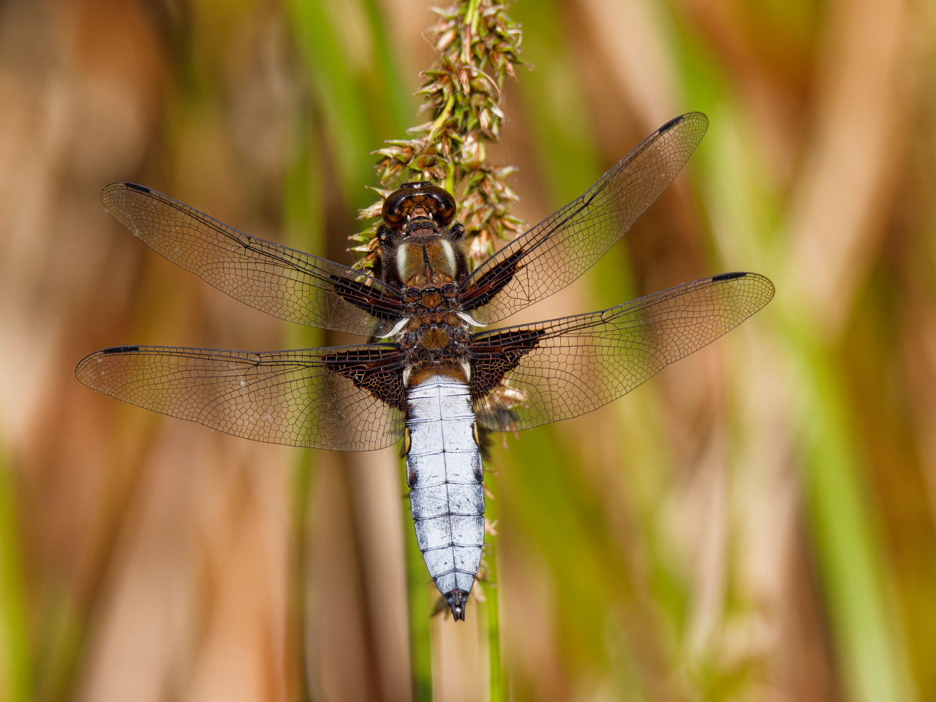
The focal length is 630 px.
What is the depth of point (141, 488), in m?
0.083
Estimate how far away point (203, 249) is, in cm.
6.7
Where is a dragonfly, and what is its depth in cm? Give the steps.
Pixel: (427, 337)
Opposite edges: (76, 374), (768, 300)
Apparent span = √((768 − 76)² + (374 − 300)²) = 696 px
Real span ≈ 7.2 cm
Distance from the camera = focal length × real span ÷ apparent span = 630 × 7.2 ÷ 696 = 6.5 cm
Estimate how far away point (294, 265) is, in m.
0.066
